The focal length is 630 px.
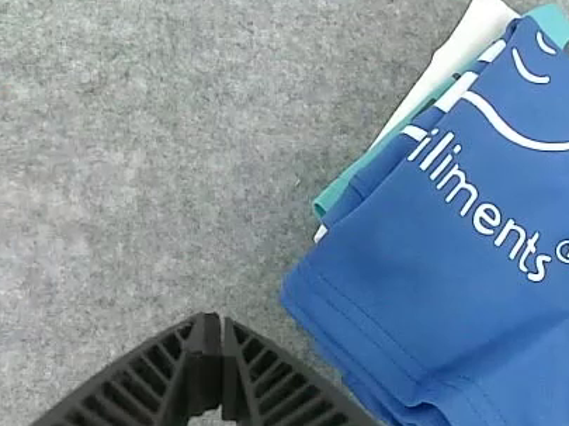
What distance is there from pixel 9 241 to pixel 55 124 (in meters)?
0.06

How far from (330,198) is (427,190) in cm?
4.4

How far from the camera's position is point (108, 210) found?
29.5 centimetres

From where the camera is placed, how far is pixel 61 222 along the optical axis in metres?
0.29

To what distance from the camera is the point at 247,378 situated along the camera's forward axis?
0.12 m

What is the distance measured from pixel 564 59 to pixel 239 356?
212 millimetres

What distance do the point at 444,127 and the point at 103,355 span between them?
0.18 metres

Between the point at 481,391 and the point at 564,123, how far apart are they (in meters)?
0.12

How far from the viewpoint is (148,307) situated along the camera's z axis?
11.50 inches

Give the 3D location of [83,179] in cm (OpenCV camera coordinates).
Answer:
(-9.4, -1.6, 29.4)

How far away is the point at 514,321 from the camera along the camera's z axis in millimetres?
255

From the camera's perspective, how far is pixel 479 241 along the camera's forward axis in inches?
10.22

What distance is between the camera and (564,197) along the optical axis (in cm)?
26.8

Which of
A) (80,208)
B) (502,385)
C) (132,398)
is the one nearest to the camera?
(132,398)

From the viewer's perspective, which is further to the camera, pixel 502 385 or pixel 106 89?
pixel 106 89

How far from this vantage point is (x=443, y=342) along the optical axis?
253mm

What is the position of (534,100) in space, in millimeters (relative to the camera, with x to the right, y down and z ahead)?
(102, -46, 266)

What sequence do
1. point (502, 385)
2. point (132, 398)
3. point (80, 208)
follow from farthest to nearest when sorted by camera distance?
point (80, 208) → point (502, 385) → point (132, 398)

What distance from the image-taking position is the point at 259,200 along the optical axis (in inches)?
12.11

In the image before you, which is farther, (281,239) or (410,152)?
(281,239)

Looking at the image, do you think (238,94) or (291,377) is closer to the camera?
(291,377)

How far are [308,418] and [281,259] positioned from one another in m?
0.20

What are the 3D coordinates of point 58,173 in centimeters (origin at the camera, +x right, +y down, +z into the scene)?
(-10.6, -1.8, 29.3)
